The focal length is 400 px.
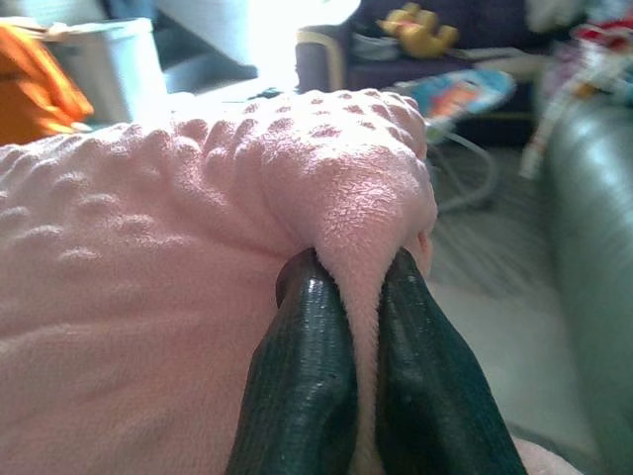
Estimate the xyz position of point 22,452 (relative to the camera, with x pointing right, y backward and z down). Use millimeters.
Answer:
(-58, -78, 43)

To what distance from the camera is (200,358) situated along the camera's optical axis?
89mm

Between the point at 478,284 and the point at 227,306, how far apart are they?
1.05m

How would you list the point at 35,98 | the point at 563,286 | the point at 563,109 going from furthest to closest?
the point at 35,98 → the point at 563,109 → the point at 563,286

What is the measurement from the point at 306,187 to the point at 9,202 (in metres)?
0.11

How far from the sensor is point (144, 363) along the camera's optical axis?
88 millimetres

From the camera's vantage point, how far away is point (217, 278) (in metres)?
0.10

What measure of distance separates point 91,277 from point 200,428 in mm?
51

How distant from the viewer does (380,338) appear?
0.210 ft

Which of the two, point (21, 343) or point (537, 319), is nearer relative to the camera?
point (21, 343)

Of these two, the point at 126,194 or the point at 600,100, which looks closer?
the point at 126,194

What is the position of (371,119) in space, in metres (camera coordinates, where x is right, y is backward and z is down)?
(0.018, -0.138, -0.039)

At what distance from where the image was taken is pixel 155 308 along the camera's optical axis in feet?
0.32

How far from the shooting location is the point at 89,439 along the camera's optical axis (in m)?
0.08

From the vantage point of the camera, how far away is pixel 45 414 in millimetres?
82

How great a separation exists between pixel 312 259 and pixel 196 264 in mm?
45

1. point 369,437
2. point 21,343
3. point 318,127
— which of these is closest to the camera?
point 369,437

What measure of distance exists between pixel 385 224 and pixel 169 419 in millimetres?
57

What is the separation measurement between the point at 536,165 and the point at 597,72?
0.23 m

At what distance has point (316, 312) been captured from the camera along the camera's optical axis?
63 millimetres

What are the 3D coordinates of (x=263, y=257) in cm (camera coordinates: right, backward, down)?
(-1.5, -10.7, 0.7)

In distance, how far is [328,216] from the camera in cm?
7.7

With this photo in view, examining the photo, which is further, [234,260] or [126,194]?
[126,194]
